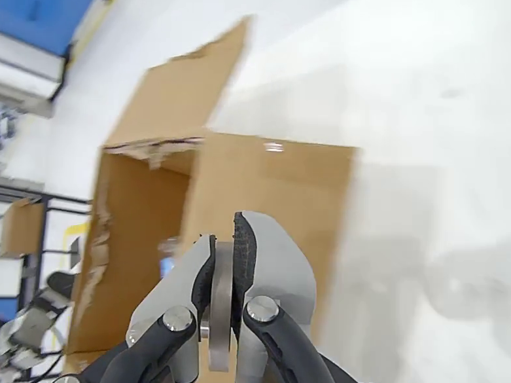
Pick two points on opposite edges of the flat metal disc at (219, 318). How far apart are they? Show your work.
Real size ≈ 4.5 cm
Opposite edges: (218, 372), (221, 241)
Apparent size = √((221 − 218)² + (372 − 241)²) = 131 px
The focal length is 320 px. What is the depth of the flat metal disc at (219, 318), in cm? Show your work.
Distance = focal length × real size ÷ apparent size = 320 × 4.5 ÷ 131 = 11.0 cm
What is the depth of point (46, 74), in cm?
371.6
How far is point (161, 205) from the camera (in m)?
0.486
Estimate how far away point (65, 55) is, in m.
3.805
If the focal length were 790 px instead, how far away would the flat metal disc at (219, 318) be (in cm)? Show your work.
Distance = focal length × real size ÷ apparent size = 790 × 4.5 ÷ 131 = 27.1 cm
